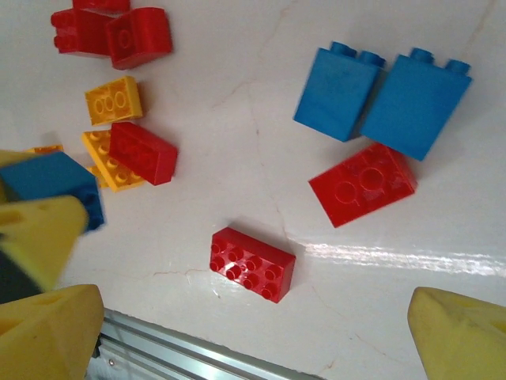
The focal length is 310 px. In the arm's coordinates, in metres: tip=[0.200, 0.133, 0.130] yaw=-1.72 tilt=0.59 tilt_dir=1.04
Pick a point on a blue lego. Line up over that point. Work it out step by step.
Blue lego: at (421, 94)
Going straight down, the gripper lands at: (347, 213)
Gap right in the picture ≈ 0.030 m
Gap up in the picture ≈ 0.062 m
Picture right, in the arm's axes = (cos(yaw), sin(yaw)) = (cos(-1.72), sin(-1.72)) = (-0.149, -0.989)
Picture up, in the arm's axes = (-sin(yaw), cos(yaw)) = (0.989, -0.149)
Move = gap right × picture right + gap up × picture up = 0.030 × (-0.149, -0.989) + 0.062 × (0.989, -0.149) = (0.057, -0.039) m
New position = tip + move = (0.200, 0.133) + (0.057, -0.039) = (0.257, 0.094) m
Length of the move = √(0.057² + (-0.039)²) = 0.069 m
Lined up before moving (within 0.02 m)? 0.069 ≥ 0.02, so no
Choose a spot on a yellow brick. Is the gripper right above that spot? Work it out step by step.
Yellow brick: at (113, 102)
Going straight down, the gripper lands at: (347, 213)
Gap right in the picture ≈ -0.204 m
Gap up in the picture ≈ 0.061 m
Picture right, in the arm's axes = (cos(yaw), sin(yaw)) = (cos(-1.72), sin(-1.72)) = (-0.149, -0.989)
Picture up, in the arm's axes = (-sin(yaw), cos(yaw)) = (0.989, -0.149)
Move = gap right × picture right + gap up × picture up = -0.204 × (-0.149, -0.989) + 0.061 × (0.989, -0.149) = (0.091, 0.193) m
New position = tip + move = (0.200, 0.133) + (0.091, 0.193) = (0.291, 0.326) m
Length of the move = √(0.091² + 0.193²) = 0.213 m
Lined up (within 0.02 m)? 0.213 ≥ 0.02, so no
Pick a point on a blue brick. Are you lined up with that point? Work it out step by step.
Blue brick: at (53, 174)
Going straight down, the gripper lands at: (347, 213)
Gap right in the picture ≈ -0.118 m
Gap up in the picture ≈ 0.026 m
Picture right, in the arm's axes = (cos(yaw), sin(yaw)) = (cos(-1.72), sin(-1.72)) = (-0.149, -0.989)
Picture up, in the arm's axes = (-sin(yaw), cos(yaw)) = (0.989, -0.149)
Move = gap right × picture right + gap up × picture up = -0.118 × (-0.149, -0.989) + 0.026 × (0.989, -0.149) = (0.043, 0.113) m
New position = tip + move = (0.200, 0.133) + (0.043, 0.113) = (0.243, 0.246) m
Length of the move = √(0.043² + 0.113²) = 0.121 m
Lined up (within 0.02 m)? 0.121 ≥ 0.02, so no
